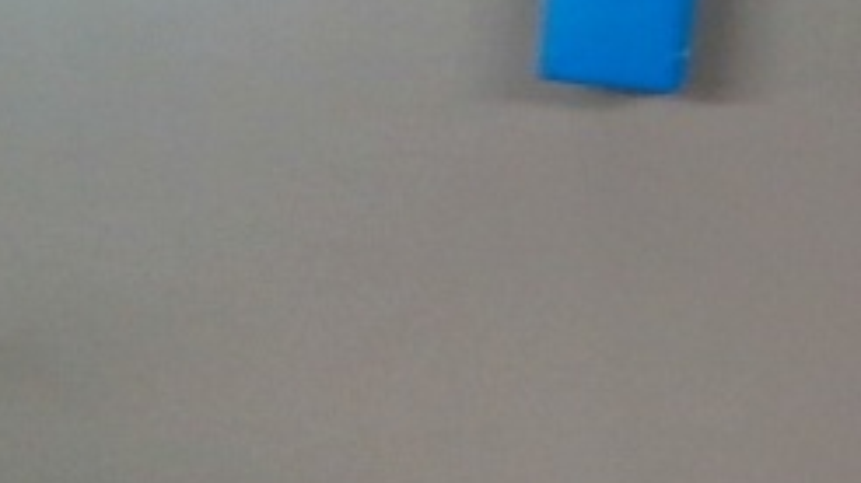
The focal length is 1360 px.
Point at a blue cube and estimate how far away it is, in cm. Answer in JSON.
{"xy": [621, 12], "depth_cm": 48.0}
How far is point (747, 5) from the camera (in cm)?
51.8
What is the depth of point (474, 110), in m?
0.546
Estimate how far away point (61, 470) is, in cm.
62.1
